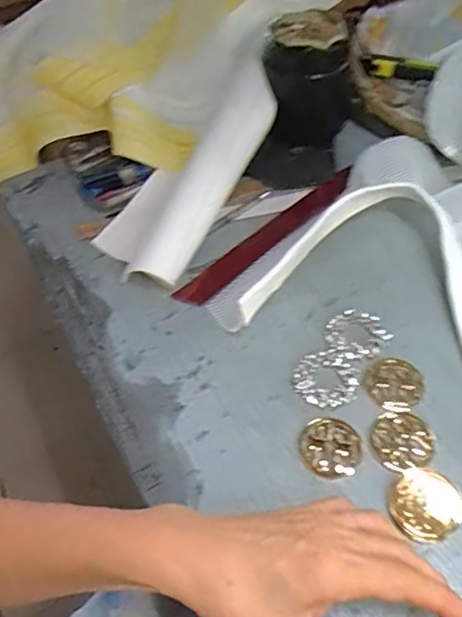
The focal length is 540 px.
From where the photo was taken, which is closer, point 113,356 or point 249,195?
point 113,356

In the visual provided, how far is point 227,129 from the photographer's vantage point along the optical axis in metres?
0.529

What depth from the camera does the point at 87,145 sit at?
0.601 meters

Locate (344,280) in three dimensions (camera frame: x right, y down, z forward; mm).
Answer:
(104, -26, 489)

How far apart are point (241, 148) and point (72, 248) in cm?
19.8

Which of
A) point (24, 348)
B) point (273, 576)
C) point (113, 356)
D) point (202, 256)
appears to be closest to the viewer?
point (273, 576)

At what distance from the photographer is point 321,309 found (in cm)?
47.8

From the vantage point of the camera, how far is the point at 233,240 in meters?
0.535

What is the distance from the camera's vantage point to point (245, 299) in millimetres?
429

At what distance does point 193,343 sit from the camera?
465 millimetres

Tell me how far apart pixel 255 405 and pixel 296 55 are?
13.91 inches

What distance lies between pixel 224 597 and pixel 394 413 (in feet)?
0.637

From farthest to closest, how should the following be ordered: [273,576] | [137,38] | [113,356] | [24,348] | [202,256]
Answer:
[24,348] > [137,38] > [202,256] > [113,356] > [273,576]

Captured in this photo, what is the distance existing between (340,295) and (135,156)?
270mm

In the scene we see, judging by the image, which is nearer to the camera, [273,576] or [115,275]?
[273,576]

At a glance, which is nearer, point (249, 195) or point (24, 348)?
point (249, 195)

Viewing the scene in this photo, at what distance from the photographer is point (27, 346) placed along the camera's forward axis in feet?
4.528

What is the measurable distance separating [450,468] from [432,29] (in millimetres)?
509

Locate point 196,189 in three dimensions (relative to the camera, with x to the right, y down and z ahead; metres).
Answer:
(-0.033, -0.113, 0.508)

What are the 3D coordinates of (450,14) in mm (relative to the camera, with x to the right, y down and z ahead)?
(259, -346, 623)

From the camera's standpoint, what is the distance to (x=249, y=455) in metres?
0.406

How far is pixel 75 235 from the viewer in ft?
1.795

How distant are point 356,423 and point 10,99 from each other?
542 millimetres
